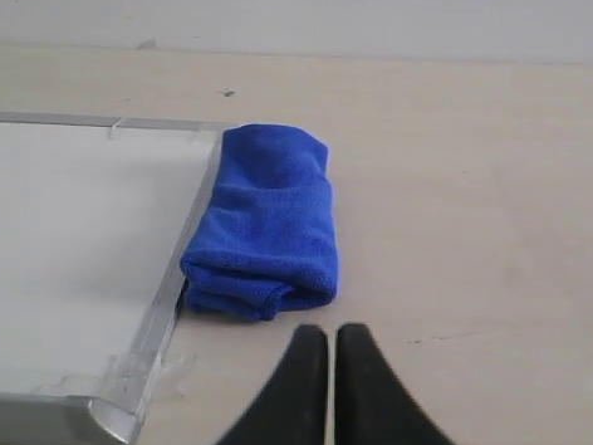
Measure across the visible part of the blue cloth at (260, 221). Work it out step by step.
Real size ≈ 8.4 cm
Edges: (201, 221), (332, 221)
Apparent size = 332 - 201 = 131 px
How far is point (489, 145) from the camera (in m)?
0.523
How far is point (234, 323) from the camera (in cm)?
35.5
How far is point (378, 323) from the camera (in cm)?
35.7
